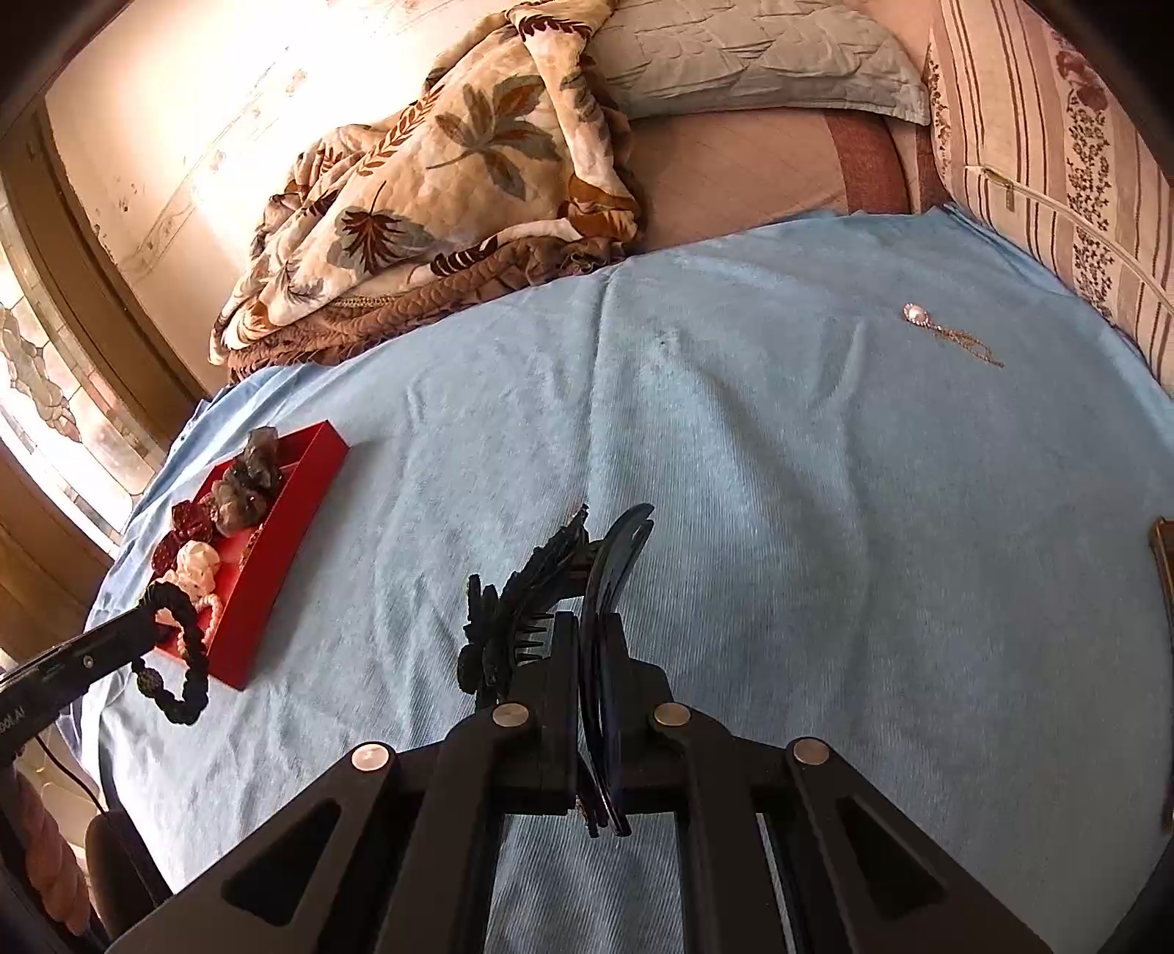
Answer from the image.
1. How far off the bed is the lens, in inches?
It's 7 inches up.
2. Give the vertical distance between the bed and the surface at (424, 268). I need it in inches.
It's 3 inches up.
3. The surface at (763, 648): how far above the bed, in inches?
Its height is 0 inches.
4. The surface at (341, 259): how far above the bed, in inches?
Its height is 5 inches.
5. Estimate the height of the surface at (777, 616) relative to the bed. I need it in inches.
It's 0 inches up.
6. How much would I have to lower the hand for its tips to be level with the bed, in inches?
The tips are 2 inches up.
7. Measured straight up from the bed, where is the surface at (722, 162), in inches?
Its height is 3 inches.
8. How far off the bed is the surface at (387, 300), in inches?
Its height is 2 inches.
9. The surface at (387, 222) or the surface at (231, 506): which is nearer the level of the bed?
The surface at (231, 506) is lower.
